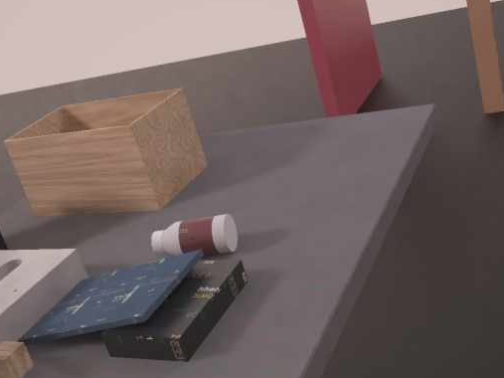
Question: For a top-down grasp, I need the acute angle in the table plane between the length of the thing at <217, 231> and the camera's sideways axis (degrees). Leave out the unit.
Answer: 13

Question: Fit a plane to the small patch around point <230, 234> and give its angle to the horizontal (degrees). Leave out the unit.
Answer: 90

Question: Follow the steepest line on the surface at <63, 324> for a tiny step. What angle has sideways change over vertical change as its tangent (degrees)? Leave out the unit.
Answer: 78

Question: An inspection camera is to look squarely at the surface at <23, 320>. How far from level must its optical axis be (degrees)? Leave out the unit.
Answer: 0

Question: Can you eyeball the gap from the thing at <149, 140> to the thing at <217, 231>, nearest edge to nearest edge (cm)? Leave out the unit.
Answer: 14.9

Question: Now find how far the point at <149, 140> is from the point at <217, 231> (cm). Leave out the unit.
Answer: 25.1

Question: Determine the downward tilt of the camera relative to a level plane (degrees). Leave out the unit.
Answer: 22

